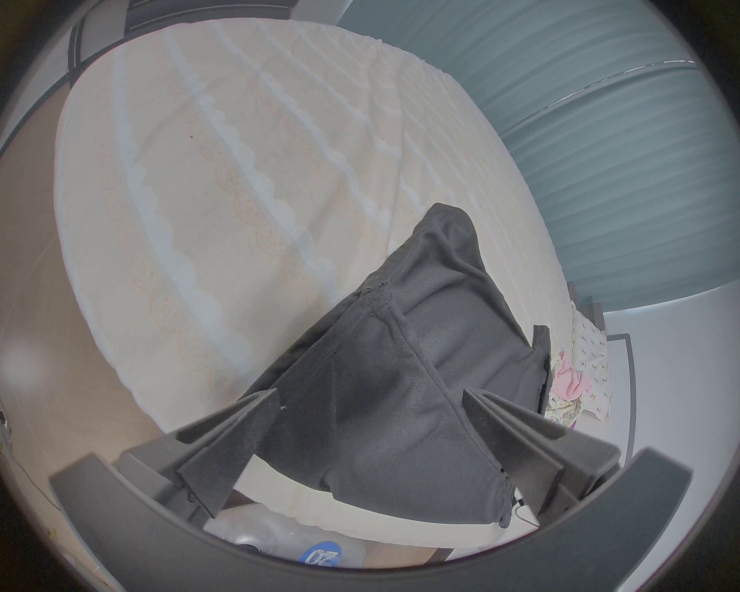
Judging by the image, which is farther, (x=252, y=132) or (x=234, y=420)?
(x=252, y=132)

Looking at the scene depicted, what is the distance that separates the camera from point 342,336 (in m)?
0.129

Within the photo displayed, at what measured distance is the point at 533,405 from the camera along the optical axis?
0.339 metres

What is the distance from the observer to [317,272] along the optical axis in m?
0.138

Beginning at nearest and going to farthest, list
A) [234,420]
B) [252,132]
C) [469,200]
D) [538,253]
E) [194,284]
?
[234,420], [194,284], [252,132], [469,200], [538,253]

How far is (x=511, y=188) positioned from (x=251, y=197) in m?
0.762

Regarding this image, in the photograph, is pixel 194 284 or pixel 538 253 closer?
pixel 194 284

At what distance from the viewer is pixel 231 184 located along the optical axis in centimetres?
11.1

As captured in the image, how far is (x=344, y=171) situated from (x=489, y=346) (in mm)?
272

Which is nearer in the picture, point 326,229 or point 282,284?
point 282,284

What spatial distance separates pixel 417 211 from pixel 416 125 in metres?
0.198

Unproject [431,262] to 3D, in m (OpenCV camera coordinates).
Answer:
(0.061, -0.033, 0.191)

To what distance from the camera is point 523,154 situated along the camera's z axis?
0.951m

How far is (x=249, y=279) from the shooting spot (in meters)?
0.112

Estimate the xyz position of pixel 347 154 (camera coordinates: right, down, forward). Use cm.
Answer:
(-2.1, -13.8, 17.1)

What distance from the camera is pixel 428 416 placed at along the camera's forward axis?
151mm

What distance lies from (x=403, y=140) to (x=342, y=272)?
208 mm

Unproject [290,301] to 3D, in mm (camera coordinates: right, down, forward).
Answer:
(-51, 4, 124)

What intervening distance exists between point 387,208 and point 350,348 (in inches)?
5.25

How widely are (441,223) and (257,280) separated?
0.185m

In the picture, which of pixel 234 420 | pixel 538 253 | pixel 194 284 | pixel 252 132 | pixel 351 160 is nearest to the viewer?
pixel 234 420

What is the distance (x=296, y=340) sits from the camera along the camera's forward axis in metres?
0.121

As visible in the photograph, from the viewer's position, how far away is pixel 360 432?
0.126 meters
